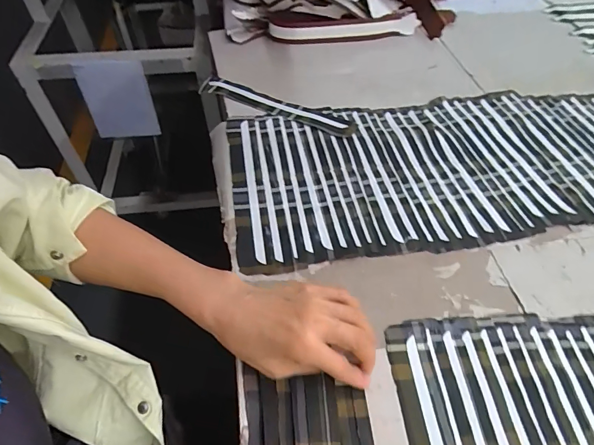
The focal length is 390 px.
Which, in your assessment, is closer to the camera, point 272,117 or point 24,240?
point 24,240

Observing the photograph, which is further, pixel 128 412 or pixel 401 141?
pixel 401 141

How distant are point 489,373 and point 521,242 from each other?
170mm

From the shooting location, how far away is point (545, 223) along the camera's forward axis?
47.4cm

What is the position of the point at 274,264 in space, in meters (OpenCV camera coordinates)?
(-0.024, 0.045, 0.416)

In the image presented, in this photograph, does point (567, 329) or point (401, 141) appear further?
point (401, 141)

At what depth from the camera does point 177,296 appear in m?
0.336

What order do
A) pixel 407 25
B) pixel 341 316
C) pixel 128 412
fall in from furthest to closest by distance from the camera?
pixel 407 25 → pixel 128 412 → pixel 341 316

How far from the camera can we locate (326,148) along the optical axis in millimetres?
531

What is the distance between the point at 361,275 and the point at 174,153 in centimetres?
121.0

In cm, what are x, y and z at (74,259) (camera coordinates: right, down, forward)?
(-20.1, 3.4, 35.4)

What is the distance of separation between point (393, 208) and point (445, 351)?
17.8cm

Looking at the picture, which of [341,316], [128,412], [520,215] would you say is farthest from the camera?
[520,215]

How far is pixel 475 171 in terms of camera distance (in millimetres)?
524

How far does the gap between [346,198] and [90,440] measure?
0.361 meters

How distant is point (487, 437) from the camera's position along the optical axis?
1.074 feet

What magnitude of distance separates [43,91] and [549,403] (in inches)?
41.40

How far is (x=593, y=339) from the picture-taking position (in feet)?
1.262

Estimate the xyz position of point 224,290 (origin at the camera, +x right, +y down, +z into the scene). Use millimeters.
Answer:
(-61, 58, 332)

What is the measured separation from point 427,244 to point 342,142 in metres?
0.186

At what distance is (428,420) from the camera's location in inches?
13.15

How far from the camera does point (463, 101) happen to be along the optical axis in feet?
2.024

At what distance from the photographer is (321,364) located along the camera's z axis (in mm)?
305
